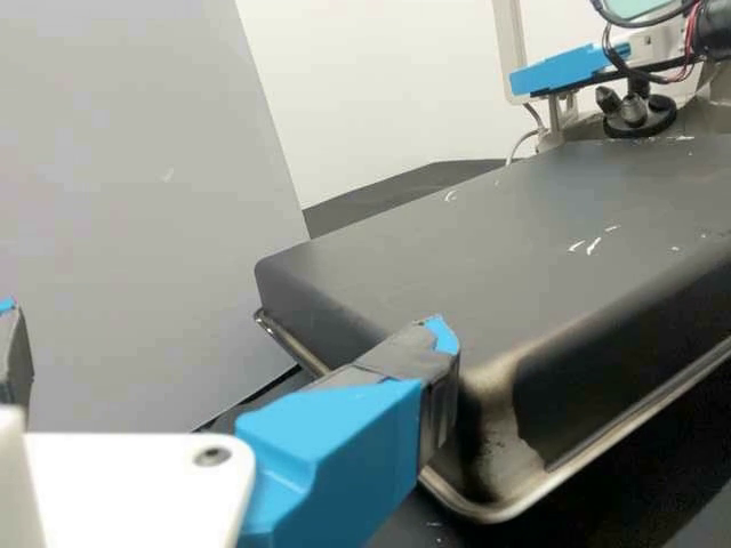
**Between the upturned black tray at 515,263 and the surface at 579,456, what's closest to the camera?**
surface at 579,456

**Is the surface at 577,220 at a shallower depth than the surface at 205,130? Reply YES or NO.**
YES

**Please determine how far apart the surface at 356,40 and the upturned black tray at 515,263 are. In millimetres, please.**
1587

**I want to know how far the surface at 48,351 is from the camera. In millimetres, please.**
360

**Figure out the depth difference between the surface at 339,145 and the closer surface at 105,114
In millimetres, please.**
1332

